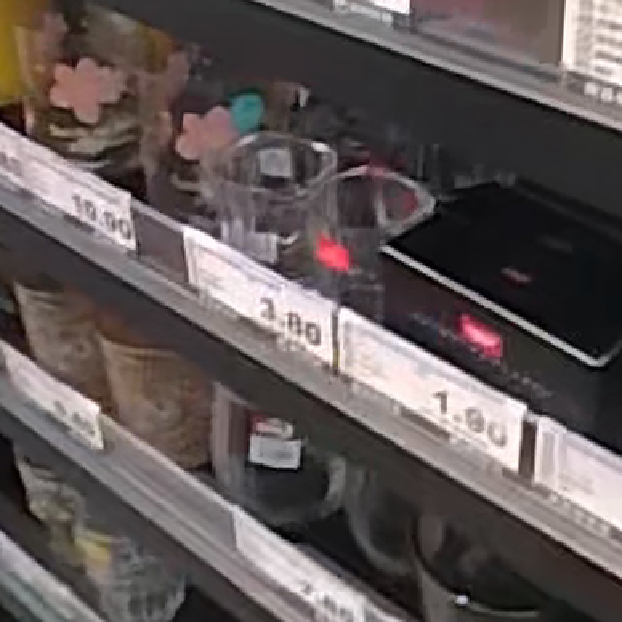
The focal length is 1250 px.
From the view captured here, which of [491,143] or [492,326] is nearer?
[491,143]

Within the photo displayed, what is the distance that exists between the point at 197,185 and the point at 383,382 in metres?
0.160

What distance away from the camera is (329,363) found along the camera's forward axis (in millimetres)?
542

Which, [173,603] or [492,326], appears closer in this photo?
[492,326]

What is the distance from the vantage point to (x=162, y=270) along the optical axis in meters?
0.602

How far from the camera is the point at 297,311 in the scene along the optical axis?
54.1 cm

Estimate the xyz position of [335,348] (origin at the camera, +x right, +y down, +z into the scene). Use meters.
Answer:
(0.010, 0.016, 0.534)

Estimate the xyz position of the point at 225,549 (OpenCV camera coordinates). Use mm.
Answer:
(-48, 131, 700)

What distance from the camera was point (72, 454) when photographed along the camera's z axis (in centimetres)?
77.7

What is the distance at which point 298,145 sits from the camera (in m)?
0.588

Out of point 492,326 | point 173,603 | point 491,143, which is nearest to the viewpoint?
point 491,143

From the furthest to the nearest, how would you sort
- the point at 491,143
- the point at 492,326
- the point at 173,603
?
the point at 173,603 > the point at 492,326 > the point at 491,143

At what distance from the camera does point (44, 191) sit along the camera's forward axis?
0.647 meters

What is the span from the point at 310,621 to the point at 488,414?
23.2cm

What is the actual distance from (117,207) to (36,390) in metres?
0.225

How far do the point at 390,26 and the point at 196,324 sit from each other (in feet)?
0.736

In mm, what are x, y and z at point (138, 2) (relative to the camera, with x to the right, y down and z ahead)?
(-68, -121, 478)

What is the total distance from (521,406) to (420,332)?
0.050 meters

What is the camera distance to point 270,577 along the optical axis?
680mm

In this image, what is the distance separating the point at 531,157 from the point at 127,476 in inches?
17.26

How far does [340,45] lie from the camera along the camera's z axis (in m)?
0.414

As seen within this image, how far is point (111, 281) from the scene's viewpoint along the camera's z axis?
0.628 meters
